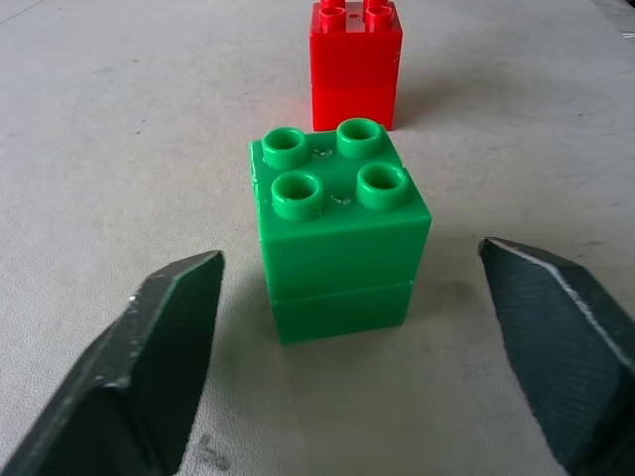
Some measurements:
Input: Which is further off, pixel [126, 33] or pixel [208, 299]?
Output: Checking pixel [126, 33] against pixel [208, 299], the farther from the camera turns out to be pixel [126, 33].
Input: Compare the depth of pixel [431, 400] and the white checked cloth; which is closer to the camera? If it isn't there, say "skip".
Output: skip
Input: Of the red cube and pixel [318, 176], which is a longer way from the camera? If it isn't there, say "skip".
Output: For the red cube versus pixel [318, 176], the deeper object is the red cube.
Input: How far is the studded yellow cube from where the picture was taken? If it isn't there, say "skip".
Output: skip
